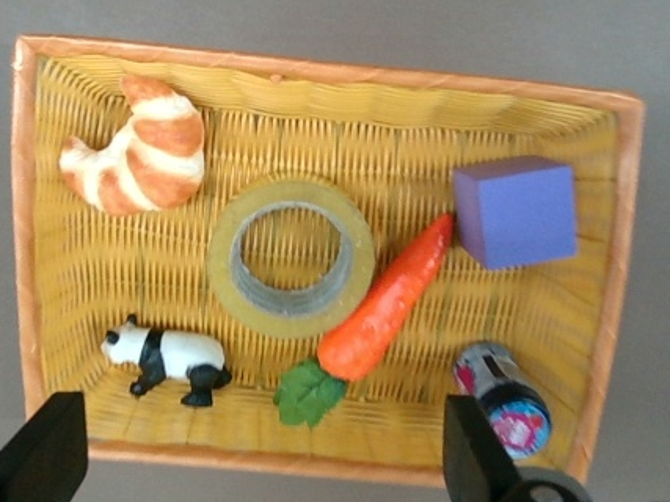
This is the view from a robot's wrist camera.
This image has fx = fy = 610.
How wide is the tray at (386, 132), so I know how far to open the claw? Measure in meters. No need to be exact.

I'd put it at 0.28 m.

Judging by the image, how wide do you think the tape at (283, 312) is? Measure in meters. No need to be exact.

That'd be about 0.11 m.

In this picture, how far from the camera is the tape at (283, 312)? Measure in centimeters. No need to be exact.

It's 42 cm away.

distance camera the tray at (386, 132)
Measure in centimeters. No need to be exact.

It's roughly 44 cm from the lens.

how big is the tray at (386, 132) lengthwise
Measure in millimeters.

Best guess, 397 mm.

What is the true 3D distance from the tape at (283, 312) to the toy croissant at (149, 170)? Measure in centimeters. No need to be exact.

It comes to 13 cm.

